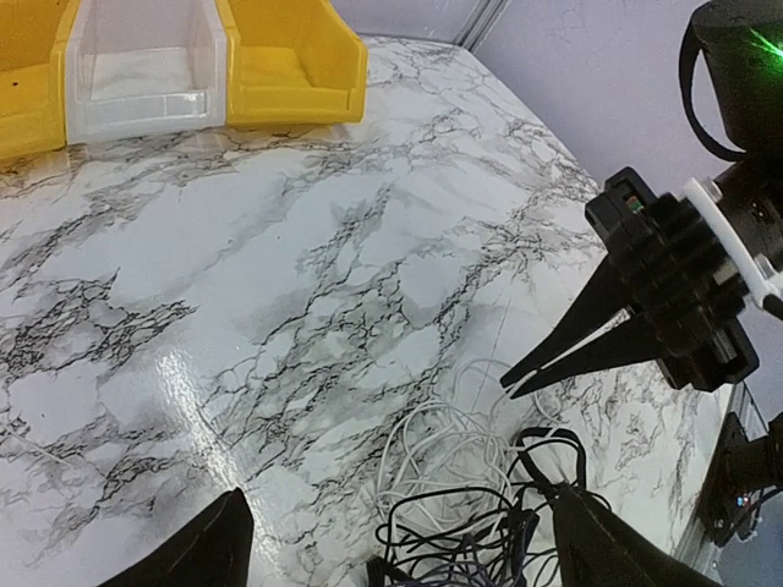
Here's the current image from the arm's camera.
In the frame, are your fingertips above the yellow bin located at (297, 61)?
No
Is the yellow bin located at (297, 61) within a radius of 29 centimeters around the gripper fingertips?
No
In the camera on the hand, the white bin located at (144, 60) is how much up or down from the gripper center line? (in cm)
up by 17.5
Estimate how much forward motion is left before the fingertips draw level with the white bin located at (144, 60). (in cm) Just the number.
31.0
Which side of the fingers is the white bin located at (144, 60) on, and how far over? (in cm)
left by 25.0
